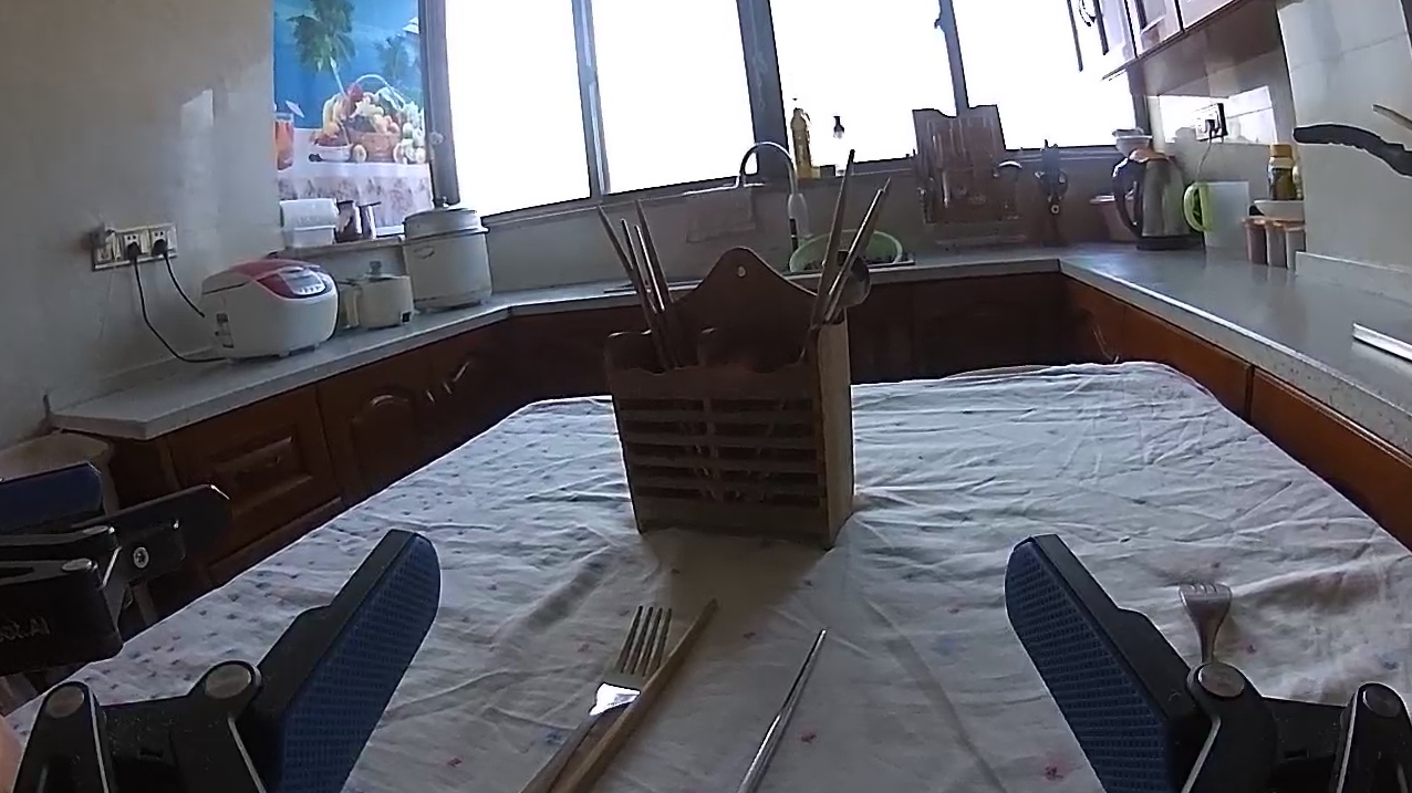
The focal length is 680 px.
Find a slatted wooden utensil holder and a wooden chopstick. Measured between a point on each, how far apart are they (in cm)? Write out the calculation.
Slatted wooden utensil holder: at (737, 439), depth ≈ 42.2 cm
Wooden chopstick: at (583, 774), depth ≈ 22.5 cm
Difference across the image ≈ 12.6 cm
Depth difference = 42.2 − 22.5 = 19.7 cm
Straight-line distance = √(difference across the image² + depth difference²) = √(12.6² + 19.7²) = 23.4 cm
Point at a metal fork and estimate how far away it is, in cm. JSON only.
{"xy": [645, 644], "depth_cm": 32.1}
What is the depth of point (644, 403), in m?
0.446
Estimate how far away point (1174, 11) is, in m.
1.032
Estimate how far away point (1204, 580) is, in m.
0.279
